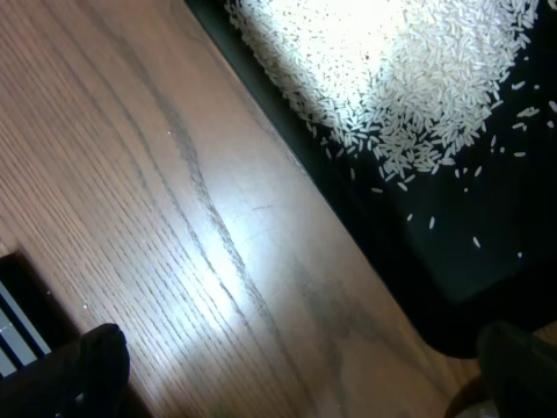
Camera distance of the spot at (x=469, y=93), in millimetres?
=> 191 millimetres
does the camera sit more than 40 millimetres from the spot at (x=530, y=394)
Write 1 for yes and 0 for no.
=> 1
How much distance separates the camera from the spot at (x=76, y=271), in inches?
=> 10.4 inches
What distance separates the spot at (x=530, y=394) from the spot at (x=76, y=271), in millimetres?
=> 270 millimetres
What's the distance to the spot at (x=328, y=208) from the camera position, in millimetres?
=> 221 millimetres
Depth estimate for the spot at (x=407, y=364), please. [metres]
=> 0.229 metres
